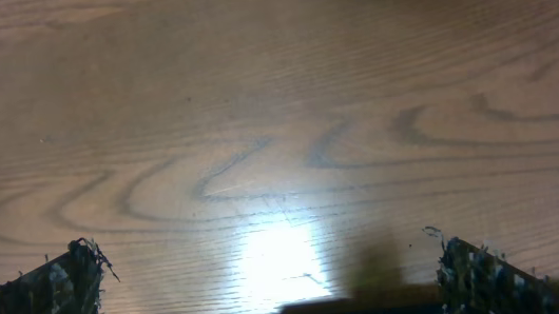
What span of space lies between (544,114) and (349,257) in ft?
0.778

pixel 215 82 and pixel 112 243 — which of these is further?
pixel 112 243

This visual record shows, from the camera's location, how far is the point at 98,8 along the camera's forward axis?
1.248ft

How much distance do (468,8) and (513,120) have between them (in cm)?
11.7

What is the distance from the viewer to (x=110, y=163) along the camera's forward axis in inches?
15.76

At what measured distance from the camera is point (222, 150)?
1.254 feet

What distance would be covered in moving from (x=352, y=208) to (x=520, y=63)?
0.213 metres

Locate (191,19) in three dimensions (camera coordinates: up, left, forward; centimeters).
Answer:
(15.2, 9.7, 36.9)

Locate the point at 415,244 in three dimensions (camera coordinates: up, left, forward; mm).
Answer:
(-93, -142, 369)

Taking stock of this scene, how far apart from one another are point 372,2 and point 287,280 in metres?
0.311

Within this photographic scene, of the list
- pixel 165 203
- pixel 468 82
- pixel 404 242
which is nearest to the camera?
pixel 468 82

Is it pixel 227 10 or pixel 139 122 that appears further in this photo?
pixel 139 122

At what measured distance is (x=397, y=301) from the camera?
378 mm

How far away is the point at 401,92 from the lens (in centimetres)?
35.3

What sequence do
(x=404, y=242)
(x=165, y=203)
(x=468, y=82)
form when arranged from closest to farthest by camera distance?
1. (x=468, y=82)
2. (x=404, y=242)
3. (x=165, y=203)

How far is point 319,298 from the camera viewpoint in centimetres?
38.8

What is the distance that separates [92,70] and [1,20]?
138 millimetres

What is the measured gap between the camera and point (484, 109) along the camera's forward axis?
34.5cm

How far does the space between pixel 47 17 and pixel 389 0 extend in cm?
39.0

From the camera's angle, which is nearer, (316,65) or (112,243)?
(316,65)

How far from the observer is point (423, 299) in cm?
37.4

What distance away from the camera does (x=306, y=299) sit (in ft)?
1.282

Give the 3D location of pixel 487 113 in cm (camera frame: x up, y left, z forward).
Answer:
(4.3, -20.5, 34.5)
